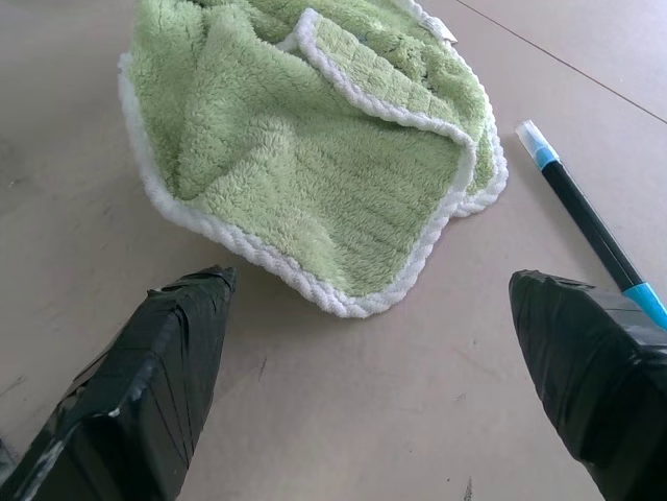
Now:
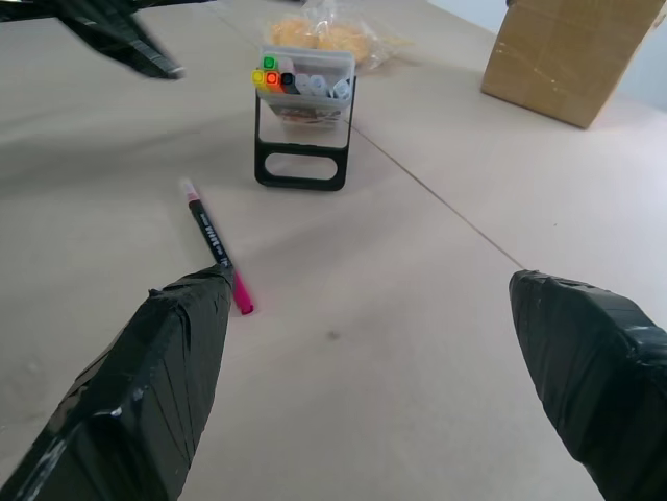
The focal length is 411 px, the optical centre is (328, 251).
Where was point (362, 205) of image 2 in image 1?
out of view
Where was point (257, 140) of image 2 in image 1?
out of view
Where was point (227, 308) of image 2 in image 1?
on the gripper
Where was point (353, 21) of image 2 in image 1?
out of view
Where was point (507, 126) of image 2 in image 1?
out of view
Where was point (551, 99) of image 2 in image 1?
out of view
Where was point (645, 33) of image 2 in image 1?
out of view
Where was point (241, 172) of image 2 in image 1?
out of view
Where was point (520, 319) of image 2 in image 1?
on the gripper
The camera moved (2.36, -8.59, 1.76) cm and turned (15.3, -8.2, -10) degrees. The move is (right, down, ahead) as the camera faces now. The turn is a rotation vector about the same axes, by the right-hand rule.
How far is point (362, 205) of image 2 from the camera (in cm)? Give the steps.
In image 1: out of view, so can't triangulate
Depth ~ 33.6 cm
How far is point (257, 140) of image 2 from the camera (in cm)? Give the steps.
In image 1: out of view, so can't triangulate
Depth ~ 33.0 cm
